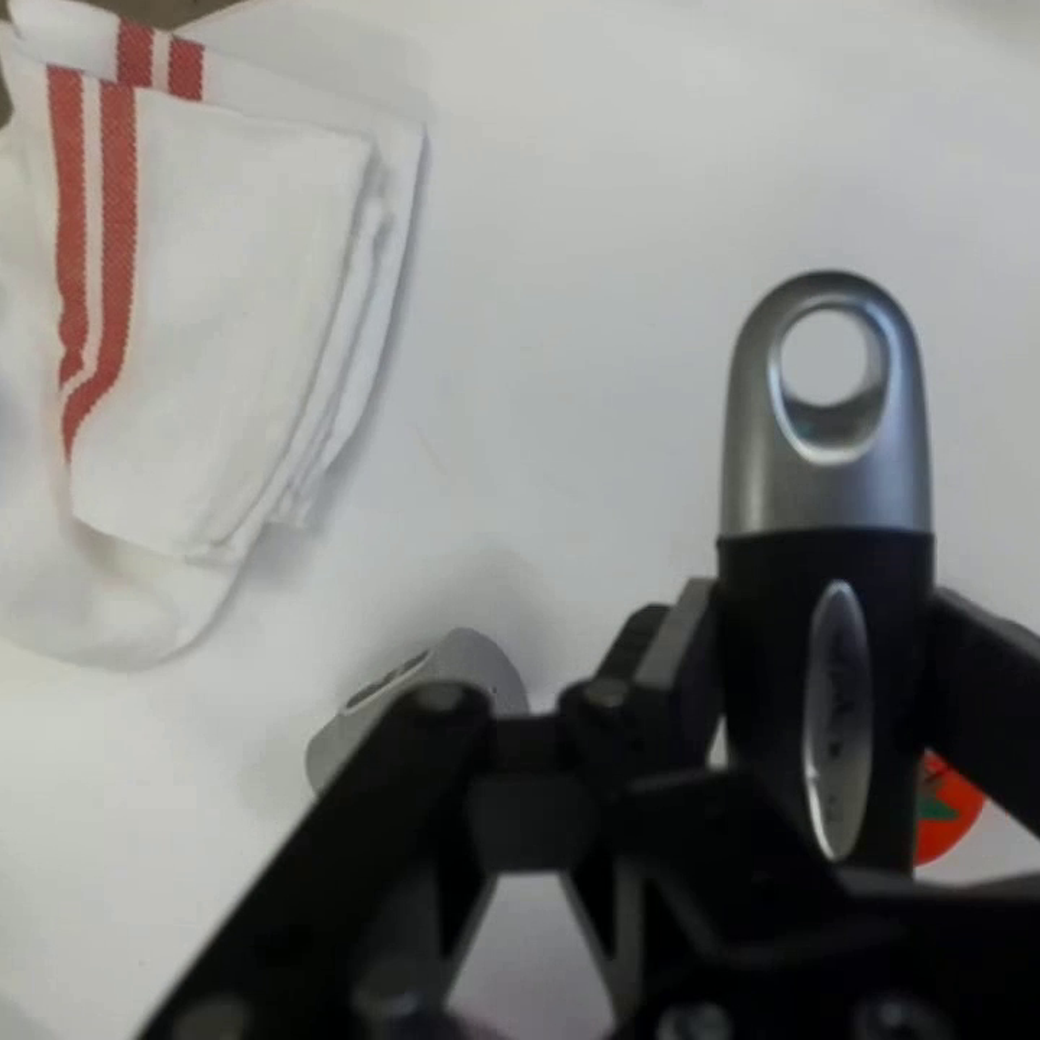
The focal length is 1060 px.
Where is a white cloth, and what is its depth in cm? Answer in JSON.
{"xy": [109, 413], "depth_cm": 35.2}
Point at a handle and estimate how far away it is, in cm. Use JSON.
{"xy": [826, 481], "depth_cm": 15.1}
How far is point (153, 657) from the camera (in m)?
0.388
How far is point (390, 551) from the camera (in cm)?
37.6
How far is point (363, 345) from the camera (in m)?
0.349
